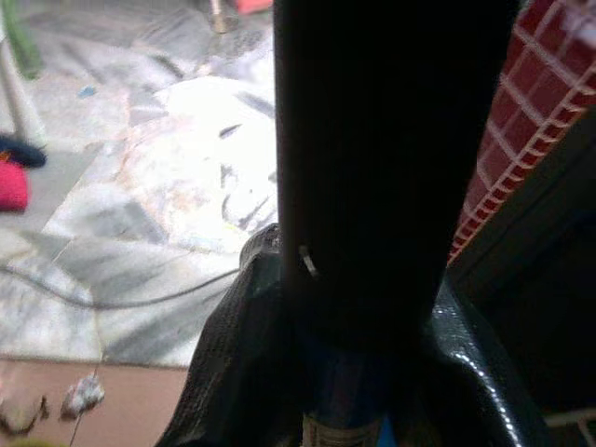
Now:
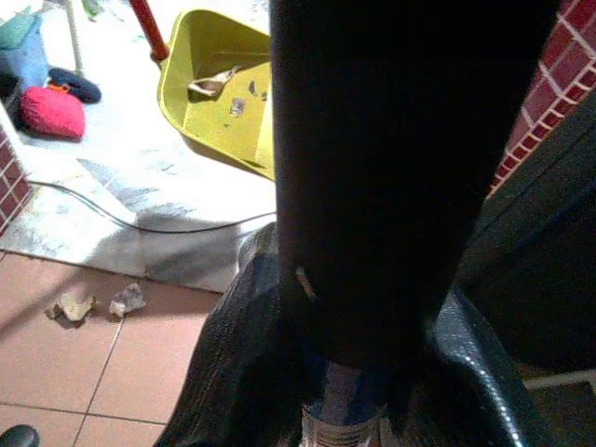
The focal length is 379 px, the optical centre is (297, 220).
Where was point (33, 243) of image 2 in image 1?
out of view
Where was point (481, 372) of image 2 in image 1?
on the gripper
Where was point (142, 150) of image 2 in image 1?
[93, 215]
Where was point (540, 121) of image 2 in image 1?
[498, 184]
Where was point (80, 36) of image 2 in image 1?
[18, 101]
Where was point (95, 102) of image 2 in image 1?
[40, 167]
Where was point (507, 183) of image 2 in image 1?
[474, 244]
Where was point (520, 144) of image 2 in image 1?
[480, 206]
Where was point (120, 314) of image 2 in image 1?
[75, 411]
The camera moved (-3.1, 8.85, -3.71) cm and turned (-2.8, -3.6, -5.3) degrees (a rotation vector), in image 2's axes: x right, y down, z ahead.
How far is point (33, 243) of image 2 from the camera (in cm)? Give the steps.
Same point in image 1: out of view, so can't triangulate
Depth by eye ≈ 83.8 cm
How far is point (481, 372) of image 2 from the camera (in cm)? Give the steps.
Same point in image 1: it moves with the camera, so can't triangulate
Depth by eye ≈ 5.5 cm
